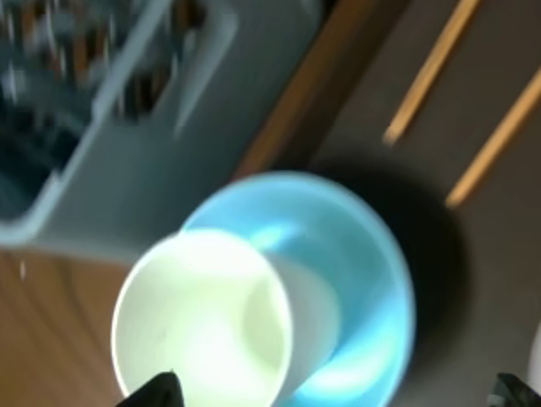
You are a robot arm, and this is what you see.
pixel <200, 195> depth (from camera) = 30.3 centimetres
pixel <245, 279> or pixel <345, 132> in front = pixel <245, 279>
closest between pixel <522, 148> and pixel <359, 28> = pixel <522, 148>
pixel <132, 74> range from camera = 23.0 centimetres
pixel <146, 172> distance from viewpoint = 26.4 centimetres
